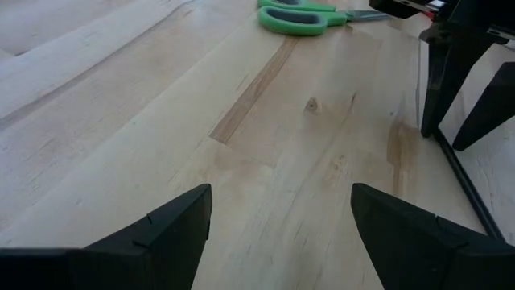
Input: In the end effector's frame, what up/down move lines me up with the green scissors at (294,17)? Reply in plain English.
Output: The up/down move of the end effector in its own frame that lines it up with the green scissors at (294,17) is 8.9 cm up.
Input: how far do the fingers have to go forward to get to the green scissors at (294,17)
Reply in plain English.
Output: For the fingertips to be even with the green scissors at (294,17), the arm must advance 19.0 cm.
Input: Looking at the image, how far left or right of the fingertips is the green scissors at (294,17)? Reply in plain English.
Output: The lateral offset of the green scissors at (294,17) from the gripper fingertips is 2.3 cm right.
